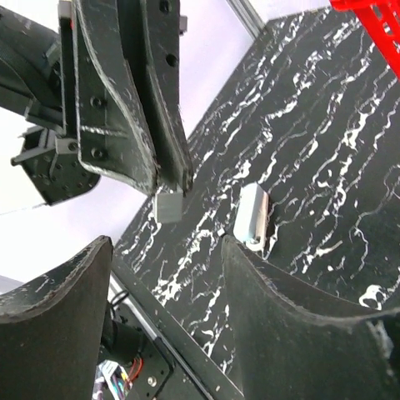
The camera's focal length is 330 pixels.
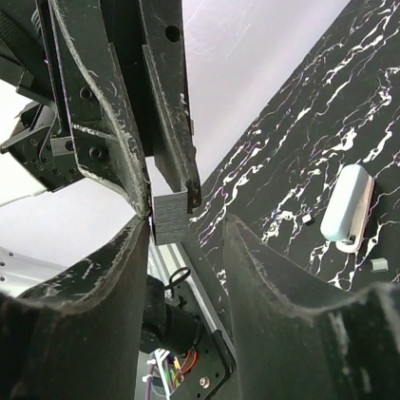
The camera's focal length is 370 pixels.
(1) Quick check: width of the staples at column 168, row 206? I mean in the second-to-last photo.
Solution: Best guess: 1.3 cm.
